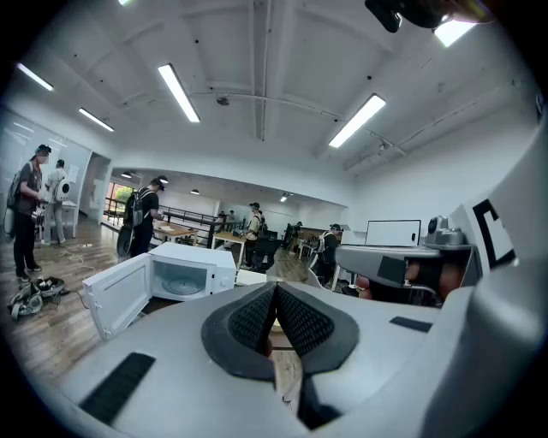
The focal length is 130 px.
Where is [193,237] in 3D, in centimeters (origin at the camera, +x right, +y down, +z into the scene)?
(-198.0, 46.7, 285.4)

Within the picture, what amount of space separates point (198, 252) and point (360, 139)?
131.52 inches

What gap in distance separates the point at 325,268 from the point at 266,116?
143.76 inches

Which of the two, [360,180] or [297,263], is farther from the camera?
[297,263]

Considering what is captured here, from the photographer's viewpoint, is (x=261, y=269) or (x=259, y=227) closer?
(x=261, y=269)

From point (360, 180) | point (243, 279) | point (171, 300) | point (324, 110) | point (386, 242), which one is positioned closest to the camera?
point (171, 300)

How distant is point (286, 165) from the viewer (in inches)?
124.96

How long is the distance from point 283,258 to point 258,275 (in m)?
3.845

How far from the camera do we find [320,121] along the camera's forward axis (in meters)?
2.148

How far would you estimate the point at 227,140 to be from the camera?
298.7 centimetres

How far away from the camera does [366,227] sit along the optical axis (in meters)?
2.711

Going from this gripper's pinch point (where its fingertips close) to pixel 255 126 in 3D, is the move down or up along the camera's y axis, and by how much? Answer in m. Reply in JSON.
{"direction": "up", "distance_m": 2.201}

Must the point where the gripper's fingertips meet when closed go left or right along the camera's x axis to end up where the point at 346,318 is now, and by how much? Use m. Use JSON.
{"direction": "right", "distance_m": 0.025}

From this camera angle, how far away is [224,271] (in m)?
0.578

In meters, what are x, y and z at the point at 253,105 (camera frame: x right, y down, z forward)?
(-0.417, -2.178, 2.002)

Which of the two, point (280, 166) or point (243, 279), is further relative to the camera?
point (280, 166)

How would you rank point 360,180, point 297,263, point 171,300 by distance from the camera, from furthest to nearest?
point 297,263, point 360,180, point 171,300

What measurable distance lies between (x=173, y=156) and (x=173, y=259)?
3.732 m

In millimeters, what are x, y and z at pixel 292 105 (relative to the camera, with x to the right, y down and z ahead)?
(331, -2115, 1950)

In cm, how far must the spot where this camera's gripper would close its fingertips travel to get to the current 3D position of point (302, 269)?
409.1

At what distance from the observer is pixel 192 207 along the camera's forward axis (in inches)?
192.52

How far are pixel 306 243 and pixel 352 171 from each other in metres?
2.981

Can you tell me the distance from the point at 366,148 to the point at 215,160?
3.704m

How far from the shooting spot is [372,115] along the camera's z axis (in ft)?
3.762

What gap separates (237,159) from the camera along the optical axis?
303.6cm

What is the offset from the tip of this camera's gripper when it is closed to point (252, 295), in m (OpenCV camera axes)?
(-0.023, -0.001, -0.031)

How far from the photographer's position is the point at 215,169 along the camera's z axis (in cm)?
297.0
